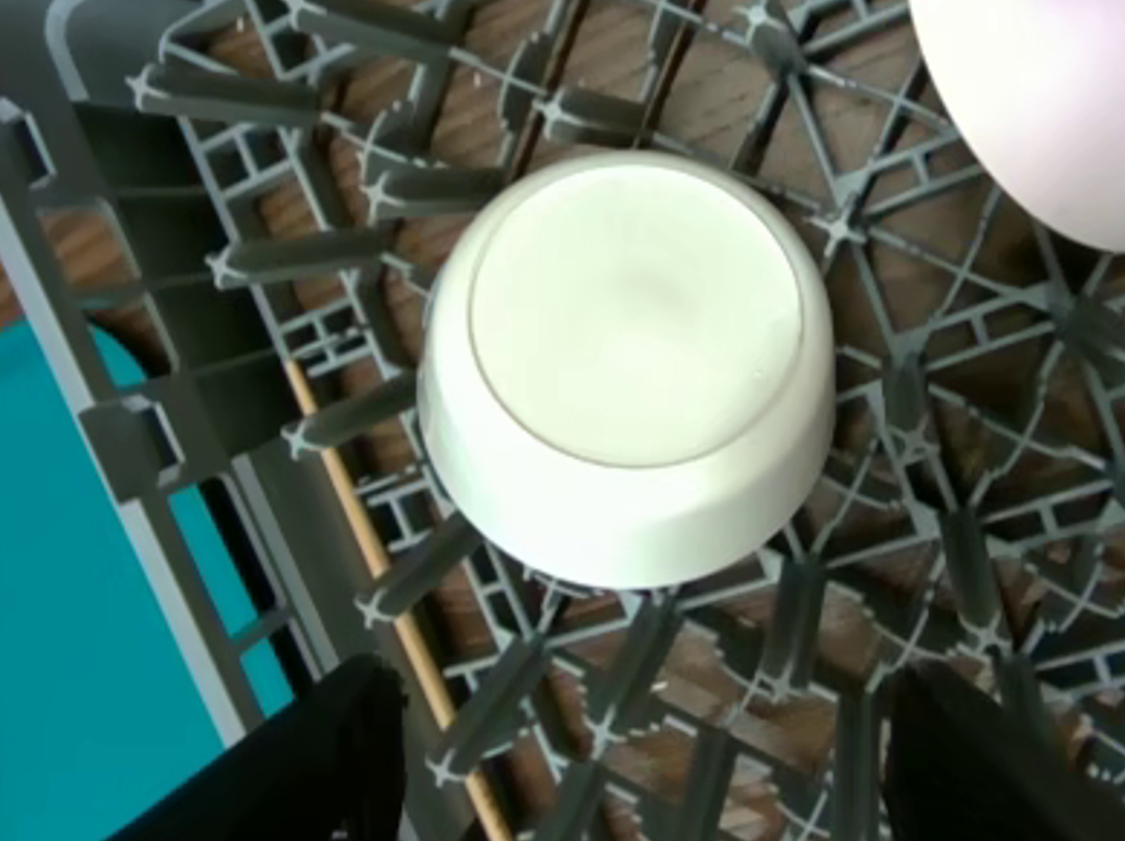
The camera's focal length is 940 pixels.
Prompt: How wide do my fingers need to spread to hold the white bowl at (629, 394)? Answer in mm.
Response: 98 mm.

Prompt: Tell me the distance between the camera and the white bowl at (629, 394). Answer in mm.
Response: 219 mm.

